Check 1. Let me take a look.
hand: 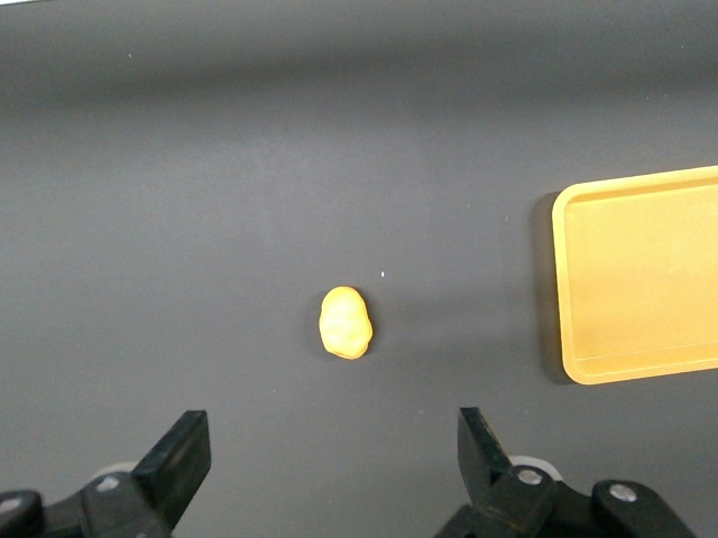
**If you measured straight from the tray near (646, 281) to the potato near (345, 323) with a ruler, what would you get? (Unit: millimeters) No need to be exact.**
406

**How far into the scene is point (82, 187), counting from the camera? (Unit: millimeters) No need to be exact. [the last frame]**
561

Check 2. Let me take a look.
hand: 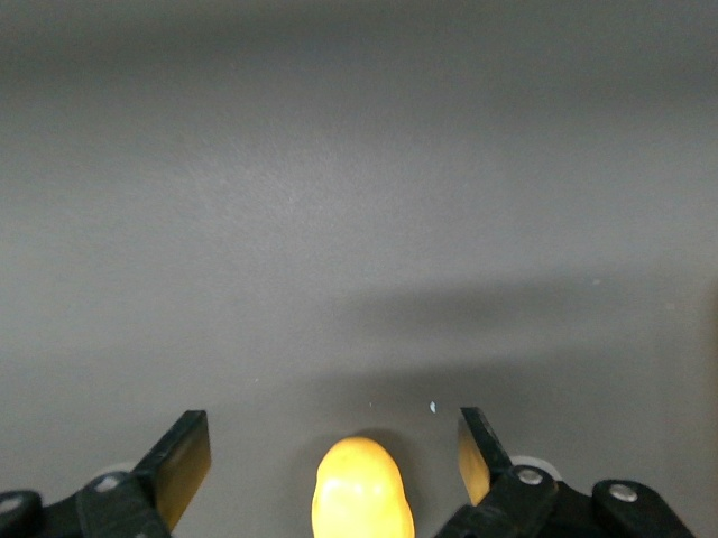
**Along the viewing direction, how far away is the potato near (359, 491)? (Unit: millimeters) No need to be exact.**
273

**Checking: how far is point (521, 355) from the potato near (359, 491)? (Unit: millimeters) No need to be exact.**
143

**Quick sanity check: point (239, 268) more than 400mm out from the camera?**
nope

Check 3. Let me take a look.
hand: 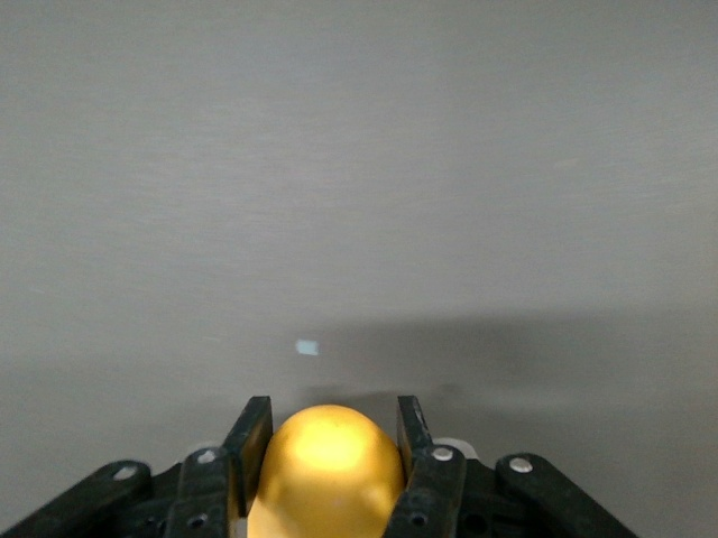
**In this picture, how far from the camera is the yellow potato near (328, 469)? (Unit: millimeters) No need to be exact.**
130

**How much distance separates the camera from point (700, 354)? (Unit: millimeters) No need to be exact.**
197

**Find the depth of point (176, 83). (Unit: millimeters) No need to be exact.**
199

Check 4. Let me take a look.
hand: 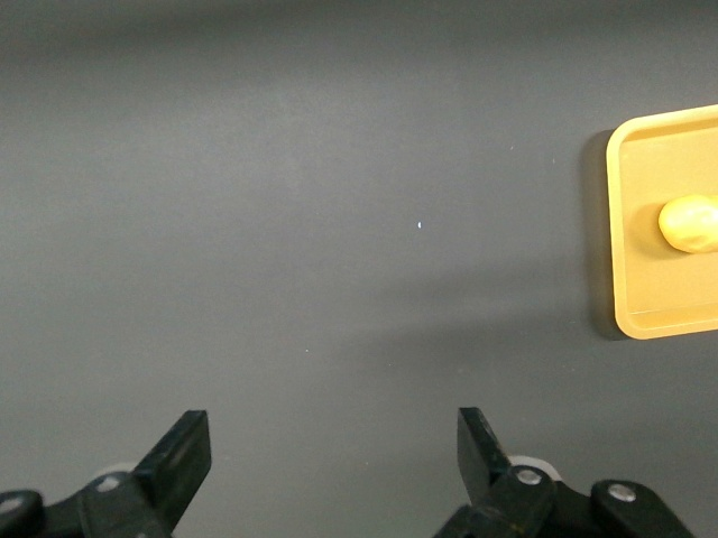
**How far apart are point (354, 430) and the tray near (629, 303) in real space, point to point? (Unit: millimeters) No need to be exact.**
394

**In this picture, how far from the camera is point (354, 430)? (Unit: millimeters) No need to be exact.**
593

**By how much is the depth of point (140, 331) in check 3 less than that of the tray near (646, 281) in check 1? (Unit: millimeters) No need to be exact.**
378

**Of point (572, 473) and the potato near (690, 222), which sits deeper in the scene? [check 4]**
point (572, 473)

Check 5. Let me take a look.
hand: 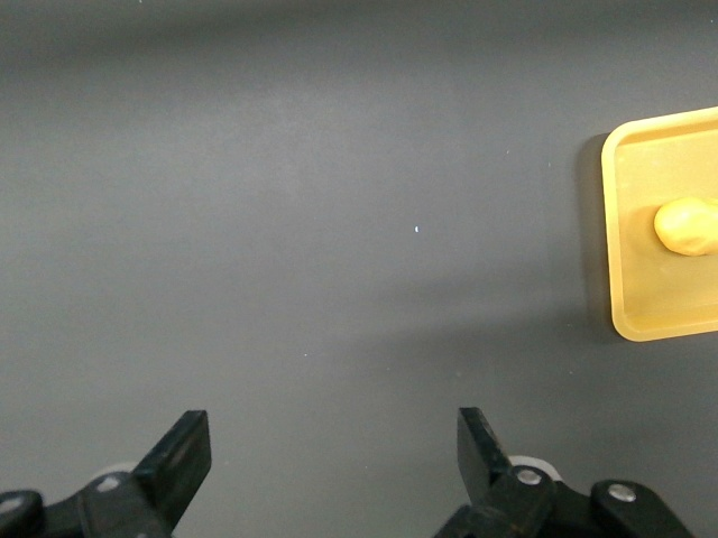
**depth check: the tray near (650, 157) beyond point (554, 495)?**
yep

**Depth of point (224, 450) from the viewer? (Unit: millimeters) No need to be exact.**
603

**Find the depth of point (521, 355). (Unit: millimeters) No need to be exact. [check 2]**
304

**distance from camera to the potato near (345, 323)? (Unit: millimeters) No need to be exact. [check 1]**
540

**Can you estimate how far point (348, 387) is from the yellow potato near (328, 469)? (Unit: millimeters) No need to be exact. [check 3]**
70

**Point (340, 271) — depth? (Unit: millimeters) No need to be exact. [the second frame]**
305

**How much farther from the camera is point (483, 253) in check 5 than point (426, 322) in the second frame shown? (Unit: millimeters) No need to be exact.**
241

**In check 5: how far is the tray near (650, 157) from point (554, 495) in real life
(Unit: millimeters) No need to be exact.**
549

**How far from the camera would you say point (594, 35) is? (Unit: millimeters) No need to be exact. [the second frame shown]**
289

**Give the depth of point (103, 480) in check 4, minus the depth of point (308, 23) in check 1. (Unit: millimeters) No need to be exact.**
-435

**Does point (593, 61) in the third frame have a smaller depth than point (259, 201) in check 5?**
yep

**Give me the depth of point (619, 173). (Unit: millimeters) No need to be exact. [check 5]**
521

